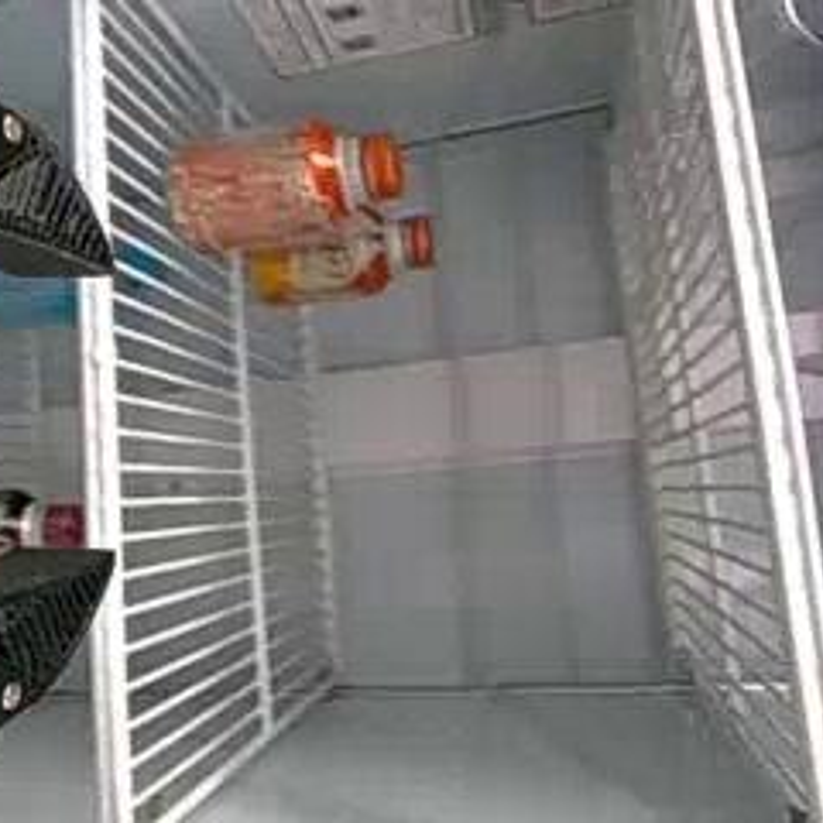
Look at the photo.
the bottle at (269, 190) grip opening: 64 millimeters
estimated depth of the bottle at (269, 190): 408 millimeters
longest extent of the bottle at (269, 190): 130 millimeters
